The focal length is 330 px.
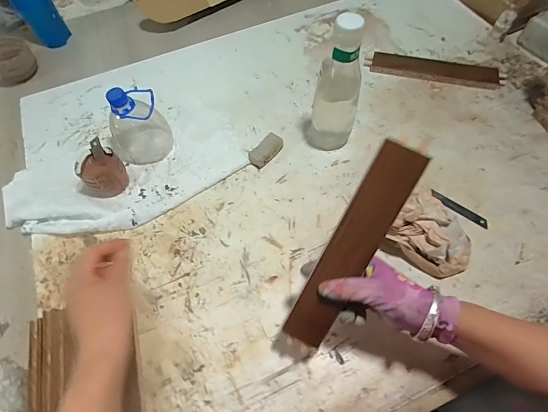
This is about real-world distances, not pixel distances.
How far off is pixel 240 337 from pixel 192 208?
0.233 m

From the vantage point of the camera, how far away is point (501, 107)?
66.8 centimetres

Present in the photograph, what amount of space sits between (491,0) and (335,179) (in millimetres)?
614

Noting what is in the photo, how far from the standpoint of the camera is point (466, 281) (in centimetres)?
48.8

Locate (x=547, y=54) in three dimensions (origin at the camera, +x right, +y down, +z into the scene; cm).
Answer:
(61.6, -34.0, 73.3)

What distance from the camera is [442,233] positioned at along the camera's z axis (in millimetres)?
469

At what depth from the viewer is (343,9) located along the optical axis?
2.814 ft

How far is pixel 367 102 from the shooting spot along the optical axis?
2.204ft

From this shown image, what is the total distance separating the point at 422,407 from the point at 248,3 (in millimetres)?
969

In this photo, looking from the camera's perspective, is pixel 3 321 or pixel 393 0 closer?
pixel 3 321

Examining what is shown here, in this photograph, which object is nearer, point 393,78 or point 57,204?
point 57,204

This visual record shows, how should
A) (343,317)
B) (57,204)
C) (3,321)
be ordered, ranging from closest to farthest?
(343,317), (3,321), (57,204)

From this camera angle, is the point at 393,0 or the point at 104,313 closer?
the point at 104,313

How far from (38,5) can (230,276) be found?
79.1 cm

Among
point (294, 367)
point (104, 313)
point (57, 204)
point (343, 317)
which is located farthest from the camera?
point (57, 204)

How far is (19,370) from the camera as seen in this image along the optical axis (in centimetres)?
43.2

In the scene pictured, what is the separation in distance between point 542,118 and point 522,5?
324mm

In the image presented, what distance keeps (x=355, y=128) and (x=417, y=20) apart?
392 mm

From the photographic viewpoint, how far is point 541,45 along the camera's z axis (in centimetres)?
74.3

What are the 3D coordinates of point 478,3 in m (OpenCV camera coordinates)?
(0.505, -0.499, 0.803)

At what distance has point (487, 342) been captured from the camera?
0.327 meters

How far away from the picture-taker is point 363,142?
0.622 meters

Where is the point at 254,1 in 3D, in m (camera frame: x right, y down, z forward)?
(-0.053, -0.562, 0.897)
